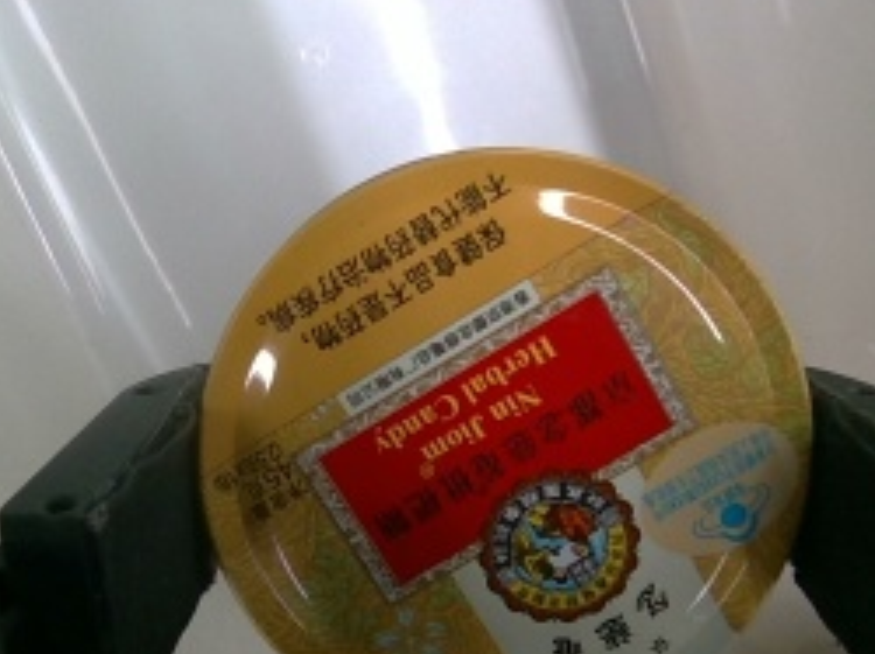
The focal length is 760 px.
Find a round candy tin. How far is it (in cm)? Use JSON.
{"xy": [509, 414], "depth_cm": 7.3}
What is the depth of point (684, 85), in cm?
18.7
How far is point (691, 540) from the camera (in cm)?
7.6
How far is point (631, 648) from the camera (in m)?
0.077
